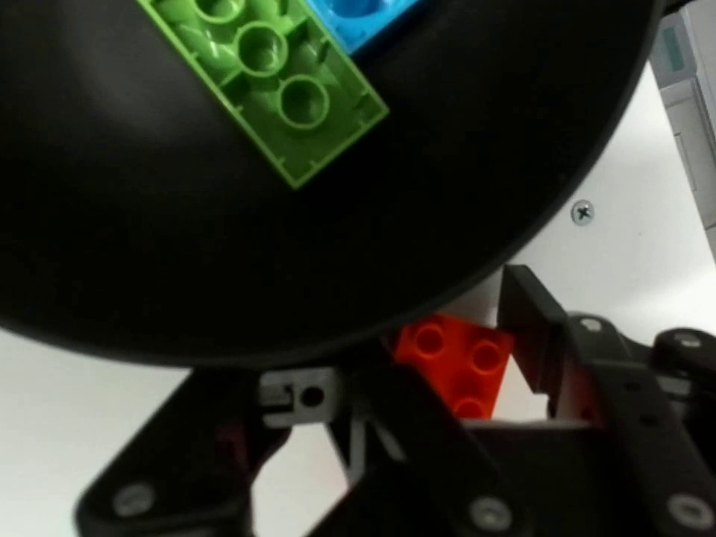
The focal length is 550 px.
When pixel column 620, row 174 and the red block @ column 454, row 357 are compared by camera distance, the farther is pixel column 620, row 174.
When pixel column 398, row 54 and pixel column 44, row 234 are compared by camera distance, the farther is pixel column 398, row 54.
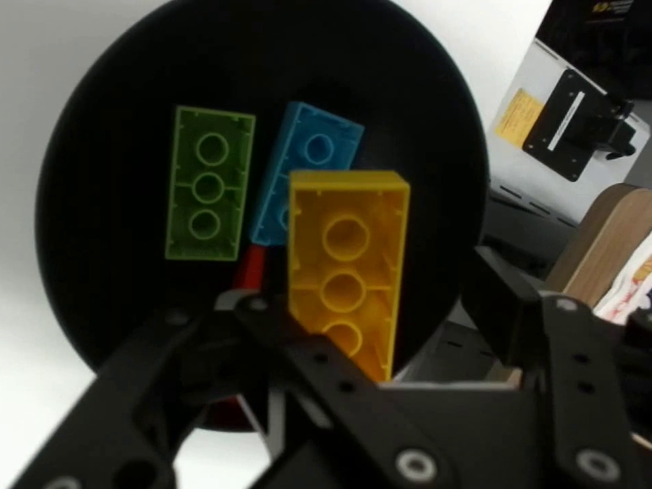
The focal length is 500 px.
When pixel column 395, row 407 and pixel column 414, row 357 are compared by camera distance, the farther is pixel column 414, row 357.
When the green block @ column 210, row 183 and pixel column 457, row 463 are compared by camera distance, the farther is the green block @ column 210, row 183.
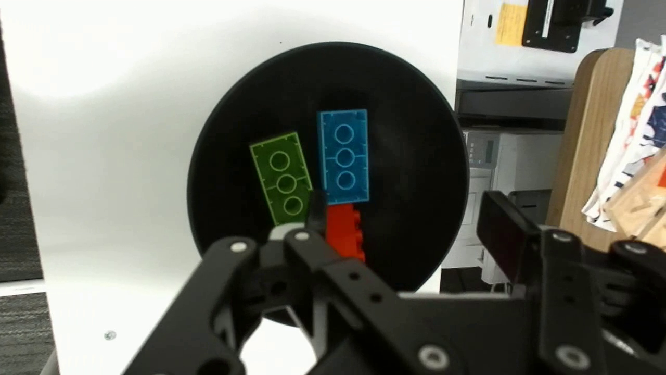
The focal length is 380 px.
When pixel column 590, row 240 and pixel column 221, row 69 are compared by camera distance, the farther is pixel column 590, row 240.
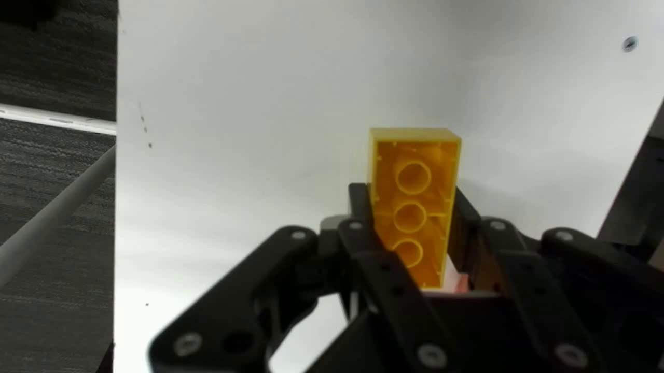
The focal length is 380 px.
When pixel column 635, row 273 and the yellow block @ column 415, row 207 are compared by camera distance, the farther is the yellow block @ column 415, row 207.
